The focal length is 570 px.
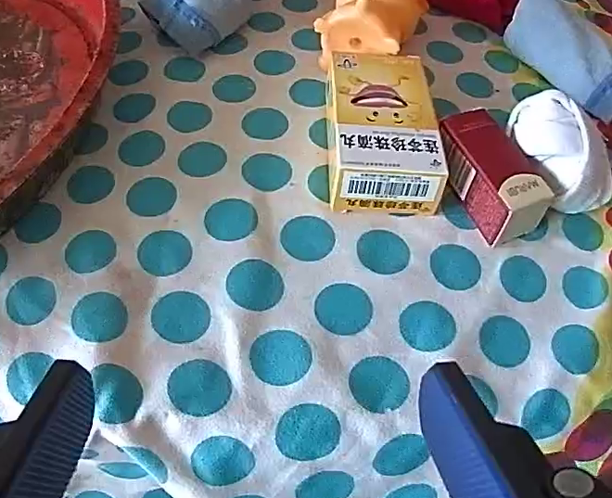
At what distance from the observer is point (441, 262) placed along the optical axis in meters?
0.253

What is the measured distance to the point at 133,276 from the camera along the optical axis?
23.7 cm

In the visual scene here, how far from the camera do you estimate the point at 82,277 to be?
0.765 ft

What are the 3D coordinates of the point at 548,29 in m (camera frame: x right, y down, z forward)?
(0.155, -0.134, 0.316)

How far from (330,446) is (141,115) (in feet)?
0.640

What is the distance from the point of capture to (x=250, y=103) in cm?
30.3

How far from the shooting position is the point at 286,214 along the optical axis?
26.2 cm

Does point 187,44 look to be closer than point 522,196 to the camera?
No

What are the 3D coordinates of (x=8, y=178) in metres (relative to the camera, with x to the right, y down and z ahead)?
(-0.124, -0.029, 0.215)

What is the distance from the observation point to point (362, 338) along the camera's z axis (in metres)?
0.230

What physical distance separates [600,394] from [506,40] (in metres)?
0.230

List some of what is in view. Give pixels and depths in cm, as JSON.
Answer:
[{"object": "white sock ball", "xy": [559, 147], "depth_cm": 24.8}, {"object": "yellow medicine box", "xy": [383, 137], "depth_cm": 25.2}, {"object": "red MARUBI box", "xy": [496, 175], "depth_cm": 24.7}, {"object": "orange pig toy", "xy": [371, 12], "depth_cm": 28.3}]

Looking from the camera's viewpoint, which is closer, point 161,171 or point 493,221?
point 493,221

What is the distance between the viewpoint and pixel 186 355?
0.723ft

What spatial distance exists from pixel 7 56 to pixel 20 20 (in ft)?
0.138

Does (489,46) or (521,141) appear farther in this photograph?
(489,46)

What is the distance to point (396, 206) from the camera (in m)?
0.259

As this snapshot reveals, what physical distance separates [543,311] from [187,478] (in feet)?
0.552
